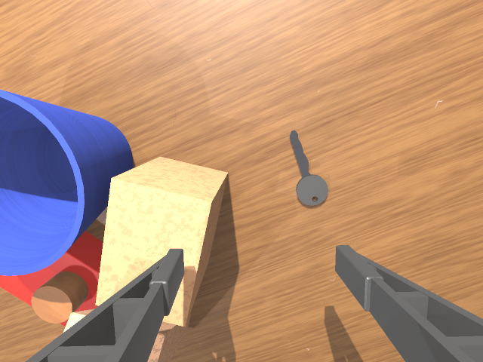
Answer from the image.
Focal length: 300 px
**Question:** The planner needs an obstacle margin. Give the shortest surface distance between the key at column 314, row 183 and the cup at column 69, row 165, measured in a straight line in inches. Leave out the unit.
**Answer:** 4

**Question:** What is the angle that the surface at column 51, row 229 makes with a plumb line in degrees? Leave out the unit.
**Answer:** 10

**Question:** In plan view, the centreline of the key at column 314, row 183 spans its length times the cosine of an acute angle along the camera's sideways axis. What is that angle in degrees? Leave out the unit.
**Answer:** 79

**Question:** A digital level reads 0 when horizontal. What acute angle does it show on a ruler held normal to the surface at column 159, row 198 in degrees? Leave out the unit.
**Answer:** 90

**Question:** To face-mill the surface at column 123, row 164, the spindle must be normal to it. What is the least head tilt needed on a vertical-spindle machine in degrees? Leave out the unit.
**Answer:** 81

